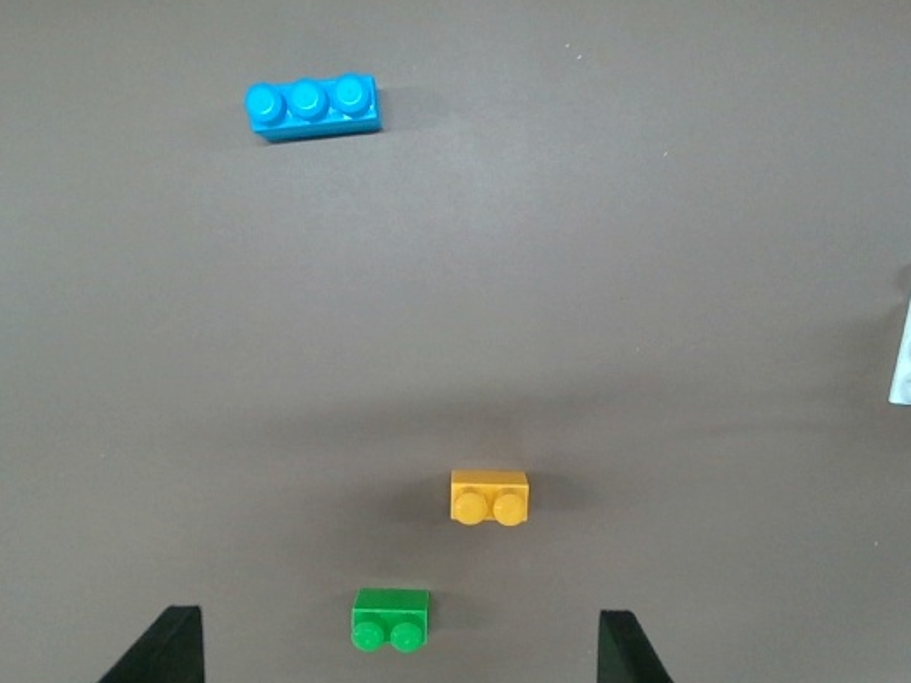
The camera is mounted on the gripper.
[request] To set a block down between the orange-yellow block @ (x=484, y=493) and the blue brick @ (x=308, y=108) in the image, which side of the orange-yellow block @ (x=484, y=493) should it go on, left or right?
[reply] left
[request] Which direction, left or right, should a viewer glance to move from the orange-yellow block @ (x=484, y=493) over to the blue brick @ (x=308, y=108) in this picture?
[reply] left
